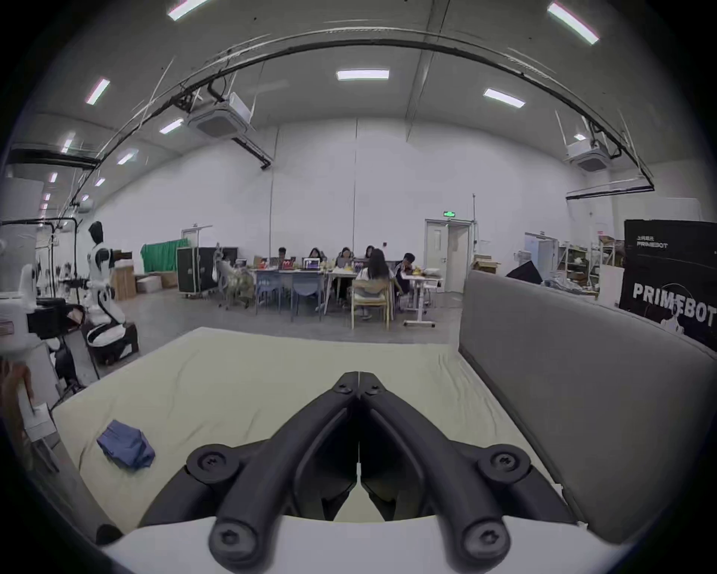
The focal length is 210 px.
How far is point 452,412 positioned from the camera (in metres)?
0.707

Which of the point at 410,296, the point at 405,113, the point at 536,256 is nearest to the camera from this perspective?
the point at 410,296

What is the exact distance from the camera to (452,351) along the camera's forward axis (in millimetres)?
1258

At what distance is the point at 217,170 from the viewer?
19.555 feet

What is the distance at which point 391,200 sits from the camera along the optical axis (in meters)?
5.910

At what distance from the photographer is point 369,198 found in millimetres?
5930

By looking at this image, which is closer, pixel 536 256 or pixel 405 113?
pixel 405 113

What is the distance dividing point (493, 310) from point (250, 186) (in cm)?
754.3

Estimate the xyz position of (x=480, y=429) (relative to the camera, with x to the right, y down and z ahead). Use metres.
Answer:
(0.449, 0.524, 0.590)

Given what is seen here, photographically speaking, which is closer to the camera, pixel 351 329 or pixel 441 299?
pixel 351 329

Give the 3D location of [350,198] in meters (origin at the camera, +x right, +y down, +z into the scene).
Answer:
(-0.253, -2.640, 5.954)

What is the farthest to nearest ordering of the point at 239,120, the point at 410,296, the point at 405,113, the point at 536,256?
the point at 536,256 > the point at 405,113 > the point at 410,296 > the point at 239,120

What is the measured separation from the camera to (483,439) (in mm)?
536

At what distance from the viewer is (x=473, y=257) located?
6.017 m

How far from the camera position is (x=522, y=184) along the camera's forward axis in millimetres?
5483

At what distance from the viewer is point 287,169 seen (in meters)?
5.887

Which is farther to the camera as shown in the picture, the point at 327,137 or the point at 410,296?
the point at 327,137

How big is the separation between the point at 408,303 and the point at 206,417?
4.111 metres

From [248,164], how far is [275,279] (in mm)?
5149

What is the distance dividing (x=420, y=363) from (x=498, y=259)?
6.623m

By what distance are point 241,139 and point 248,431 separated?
239.45 inches

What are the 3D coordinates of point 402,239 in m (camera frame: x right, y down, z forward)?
(1.288, -1.406, 6.088)

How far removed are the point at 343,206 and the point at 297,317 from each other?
379.7 cm
